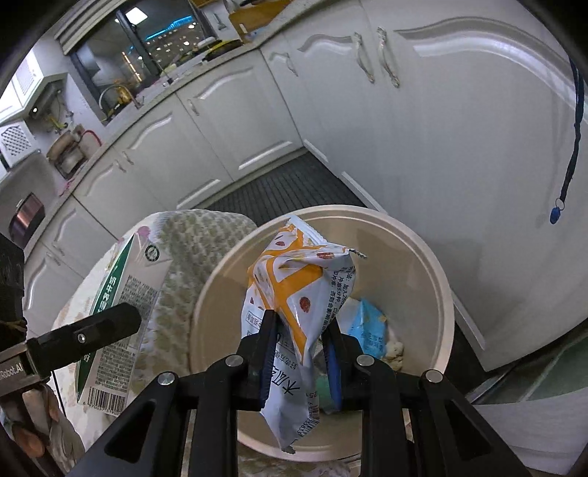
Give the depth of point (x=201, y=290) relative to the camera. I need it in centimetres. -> 28.5 cm.
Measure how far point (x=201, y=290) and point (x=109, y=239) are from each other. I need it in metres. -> 1.413 m.
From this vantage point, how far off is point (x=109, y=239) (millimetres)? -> 1134 mm.
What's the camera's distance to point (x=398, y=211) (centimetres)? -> 53.8 cm.
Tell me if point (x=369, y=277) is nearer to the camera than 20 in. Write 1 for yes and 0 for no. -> 1
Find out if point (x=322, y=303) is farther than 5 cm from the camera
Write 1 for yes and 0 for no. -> 1
